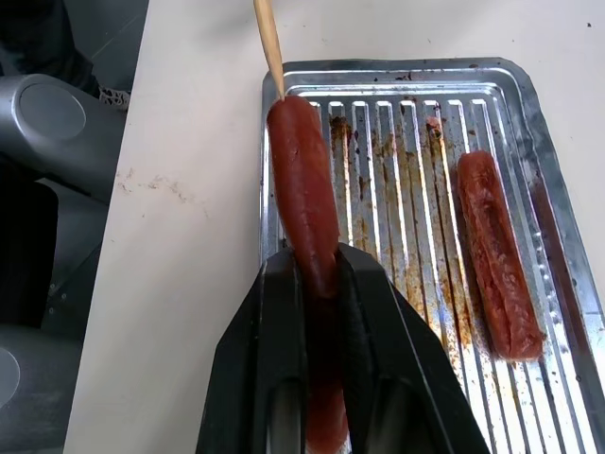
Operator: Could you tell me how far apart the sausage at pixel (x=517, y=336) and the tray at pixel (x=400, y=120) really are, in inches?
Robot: approx 4.6 in
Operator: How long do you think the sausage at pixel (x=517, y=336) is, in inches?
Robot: Probably 3.7 in.
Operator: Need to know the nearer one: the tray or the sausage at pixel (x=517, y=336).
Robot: That would be the sausage.
